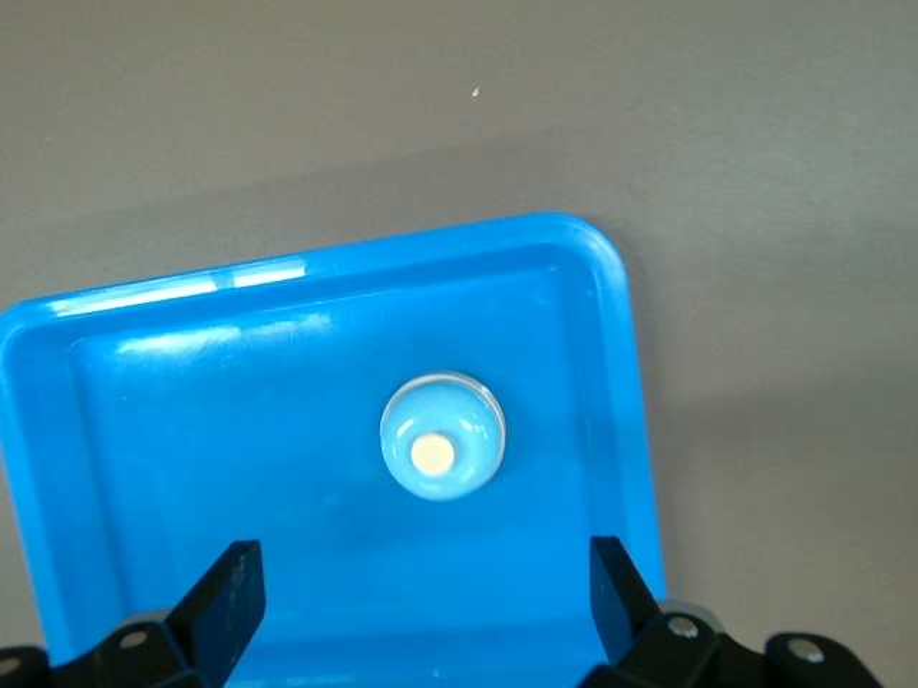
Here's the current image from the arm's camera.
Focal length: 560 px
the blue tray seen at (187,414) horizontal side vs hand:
Left.
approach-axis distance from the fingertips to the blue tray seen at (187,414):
15.1 centimeters.
